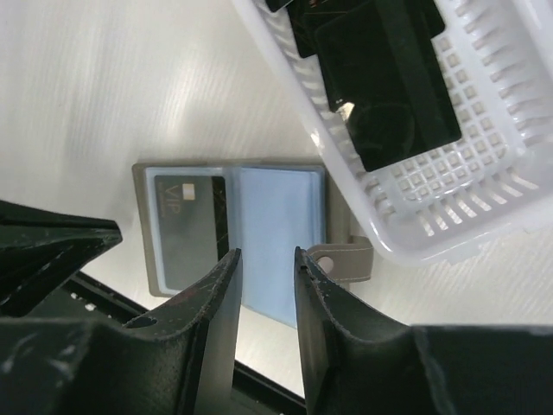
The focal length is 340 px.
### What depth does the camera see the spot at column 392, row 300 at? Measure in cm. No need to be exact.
22 cm.

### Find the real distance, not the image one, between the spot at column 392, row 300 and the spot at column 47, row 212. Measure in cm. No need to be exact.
22 cm.

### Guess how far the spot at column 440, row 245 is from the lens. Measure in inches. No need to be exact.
7 in.

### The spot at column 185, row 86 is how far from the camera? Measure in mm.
223 mm.

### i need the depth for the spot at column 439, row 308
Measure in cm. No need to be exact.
21 cm.

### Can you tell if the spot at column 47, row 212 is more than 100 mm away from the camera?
Yep.

